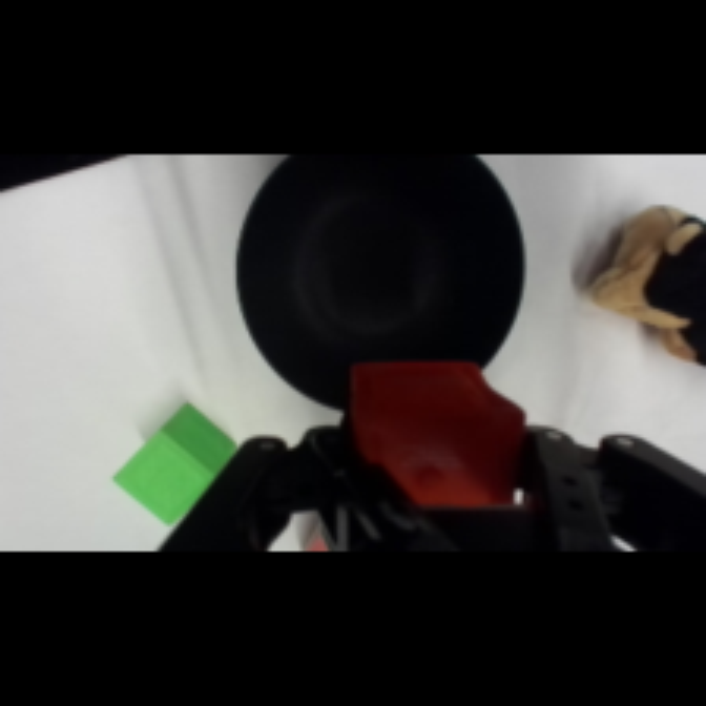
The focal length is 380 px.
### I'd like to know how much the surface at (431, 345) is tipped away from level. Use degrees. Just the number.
55

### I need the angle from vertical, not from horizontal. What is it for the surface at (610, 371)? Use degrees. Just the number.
90

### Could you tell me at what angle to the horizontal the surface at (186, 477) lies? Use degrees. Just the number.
1

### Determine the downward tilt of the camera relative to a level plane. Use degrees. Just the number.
77

